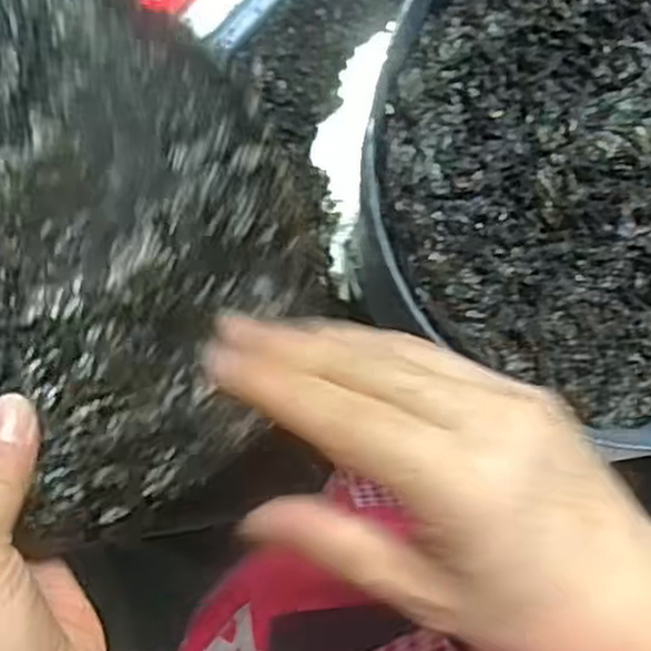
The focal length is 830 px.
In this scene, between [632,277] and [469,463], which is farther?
[632,277]

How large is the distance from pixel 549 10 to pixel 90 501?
0.272 metres

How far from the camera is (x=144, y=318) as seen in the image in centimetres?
35.0

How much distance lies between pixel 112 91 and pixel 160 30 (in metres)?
0.032

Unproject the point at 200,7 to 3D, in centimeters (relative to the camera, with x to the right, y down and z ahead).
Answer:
(-9.4, -24.6, 70.6)

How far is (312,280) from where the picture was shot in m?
0.392

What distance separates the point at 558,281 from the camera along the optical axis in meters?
0.363

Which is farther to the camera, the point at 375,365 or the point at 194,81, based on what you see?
the point at 194,81

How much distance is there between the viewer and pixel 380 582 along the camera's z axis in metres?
0.243

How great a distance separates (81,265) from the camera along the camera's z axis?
33.7cm

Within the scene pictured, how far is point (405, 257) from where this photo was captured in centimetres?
35.1

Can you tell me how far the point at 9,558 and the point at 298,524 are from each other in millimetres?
112

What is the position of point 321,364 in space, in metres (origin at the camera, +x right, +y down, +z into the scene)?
(-0.001, 0.012, 0.253)

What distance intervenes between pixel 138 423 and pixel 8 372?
51mm

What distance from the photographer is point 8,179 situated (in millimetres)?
321

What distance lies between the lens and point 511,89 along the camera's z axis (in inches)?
13.91

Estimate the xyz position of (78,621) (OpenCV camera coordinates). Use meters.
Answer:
(-0.096, 0.117, 0.333)

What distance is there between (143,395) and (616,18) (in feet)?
0.831

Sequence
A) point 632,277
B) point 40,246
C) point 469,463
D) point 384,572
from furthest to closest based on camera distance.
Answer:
point 632,277 > point 40,246 > point 384,572 > point 469,463

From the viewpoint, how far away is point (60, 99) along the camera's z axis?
332mm

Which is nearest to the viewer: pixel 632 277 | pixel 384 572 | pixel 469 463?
pixel 469 463

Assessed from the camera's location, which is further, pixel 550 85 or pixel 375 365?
pixel 550 85

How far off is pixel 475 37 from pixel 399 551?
0.219 metres
